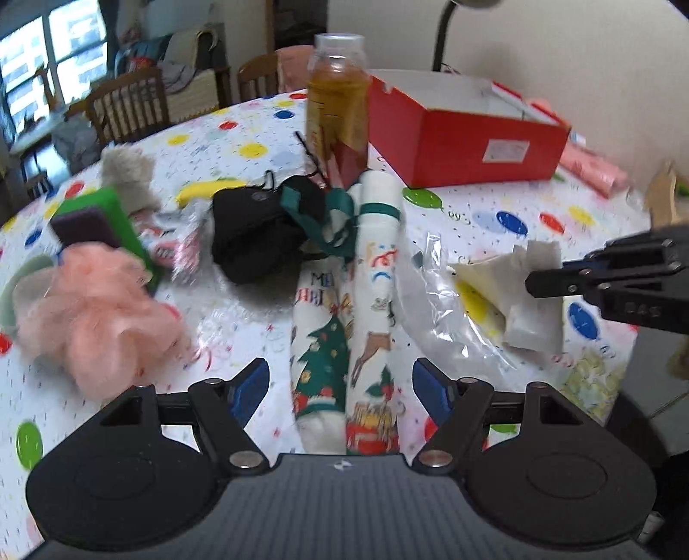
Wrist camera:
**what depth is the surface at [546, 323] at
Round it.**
It's 8 inches away.

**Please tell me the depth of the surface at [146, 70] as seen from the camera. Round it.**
46 inches from the camera.

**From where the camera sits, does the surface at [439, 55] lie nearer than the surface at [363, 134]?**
Nope

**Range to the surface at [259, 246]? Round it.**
10 inches.

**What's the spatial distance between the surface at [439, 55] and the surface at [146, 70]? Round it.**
Around 59 inches.

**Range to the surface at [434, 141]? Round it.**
Somewhere near 13 inches.

